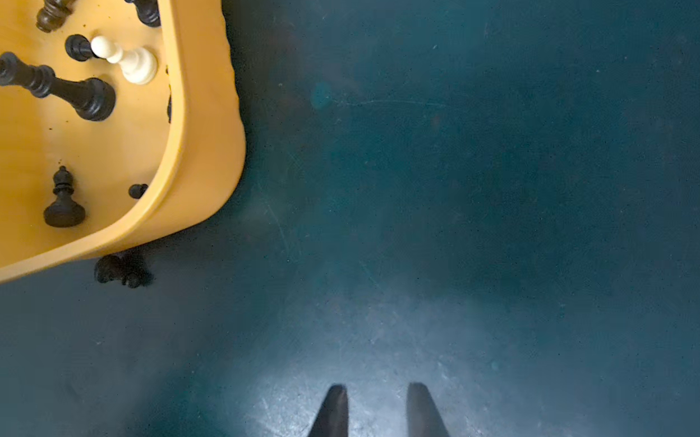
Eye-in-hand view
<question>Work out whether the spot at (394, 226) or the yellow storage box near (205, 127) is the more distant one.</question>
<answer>The spot at (394, 226) is the farther one.</answer>
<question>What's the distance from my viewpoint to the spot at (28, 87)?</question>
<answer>Depth: 21.0 centimetres.</answer>
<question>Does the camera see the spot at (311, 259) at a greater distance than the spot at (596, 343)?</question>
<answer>Yes</answer>
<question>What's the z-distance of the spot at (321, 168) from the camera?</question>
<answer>The camera is 20.8 centimetres from the spot at (321, 168).</answer>
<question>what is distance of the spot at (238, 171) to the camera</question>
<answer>20.9 centimetres.</answer>
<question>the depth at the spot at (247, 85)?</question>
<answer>It's roughly 22.6 centimetres from the lens.</answer>
